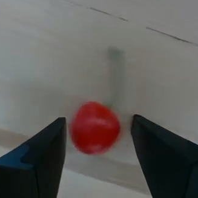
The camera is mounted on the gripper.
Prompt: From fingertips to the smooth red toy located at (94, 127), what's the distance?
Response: 0.011 m

